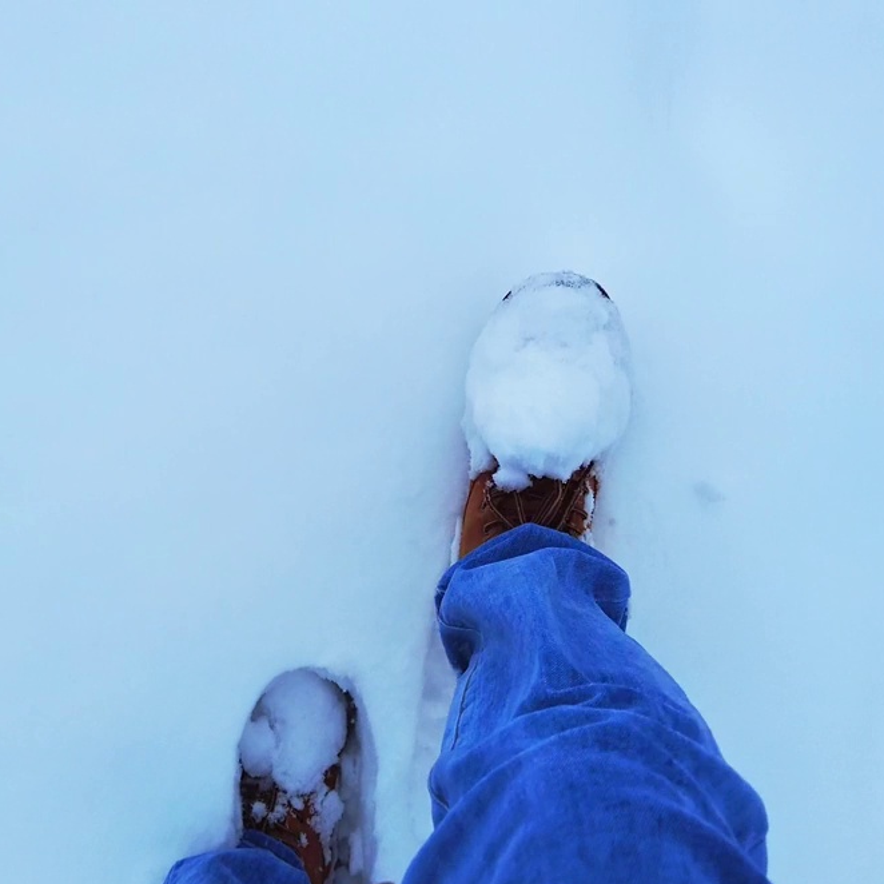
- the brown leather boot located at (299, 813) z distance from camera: 31.3in
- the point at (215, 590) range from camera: 29.6in
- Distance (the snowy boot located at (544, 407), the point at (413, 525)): 5.3in
